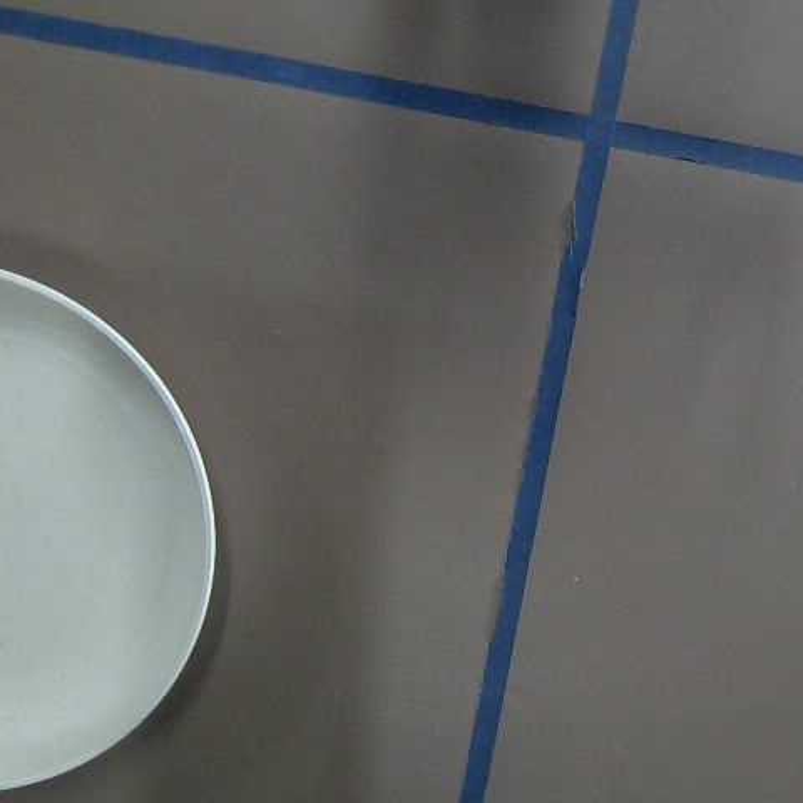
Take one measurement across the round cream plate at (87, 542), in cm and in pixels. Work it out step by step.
Actual span ≈ 17.8 cm
Opposite edges: (86, 311), (86, 760)
Span in pixels = 760 - 311 = 449 px
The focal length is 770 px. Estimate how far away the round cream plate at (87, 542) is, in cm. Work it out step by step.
Depth = focal length · actual span / span in pixels = 770 · 17.8 / 449 = 30.5 cm
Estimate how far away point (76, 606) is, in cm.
31.5
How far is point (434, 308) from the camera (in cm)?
30.5
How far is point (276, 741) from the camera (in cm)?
32.5
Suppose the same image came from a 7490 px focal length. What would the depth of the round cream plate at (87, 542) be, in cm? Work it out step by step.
Depth = focal length · actual span / span in pixels = 7490 · 17.8 / 449 = 296.9 cm
